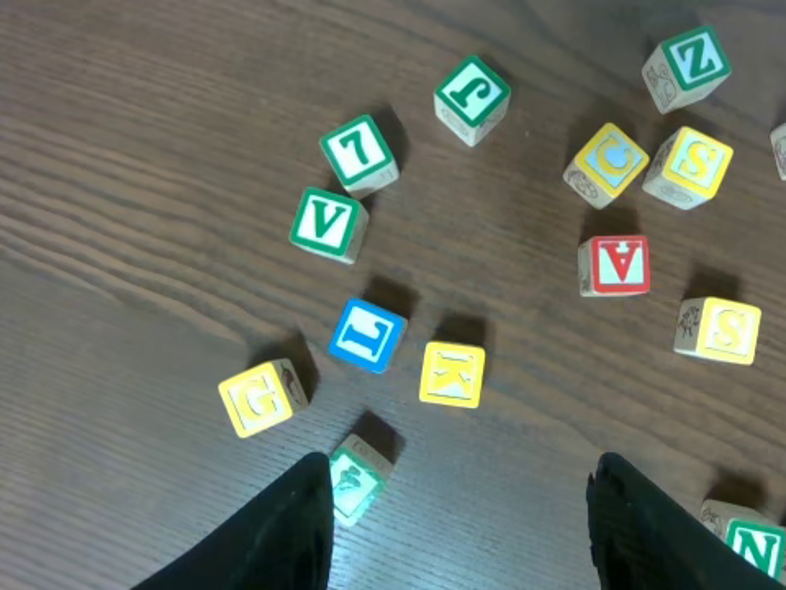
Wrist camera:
Q: Operator check: the blue block at pixel column 367, row 335 left or right of TCP?
Options: left | right
A: left
Q: What is the forward (approach-axis) distance from the jaw tips to the yellow block at pixel column 456, row 361?
Options: 30.3 centimeters | 59.9 centimeters | 15.4 centimeters
A: 15.4 centimeters
Q: How far ahead of your fingertips is the blue block at pixel column 367, row 335, counting only the way the gripper faces?
Options: 16.0 centimeters | 8.6 centimeters
A: 16.0 centimeters
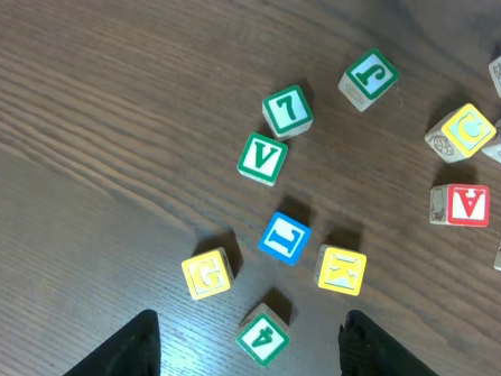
Q: Operator check: the blue cube left or right of TCP?
Options: left | right
A: right
Q: What is the forward (approach-axis) distance from the jaw tips to the yellow block at pixel column 207, row 273?
Options: 23.3 centimeters | 9.3 centimeters | 14.7 centimeters
A: 14.7 centimeters
Q: How far ahead of your fingertips is the blue cube, counting only the way the gripper faces?
Options: 28.1 centimeters | 15.6 centimeters
A: 15.6 centimeters
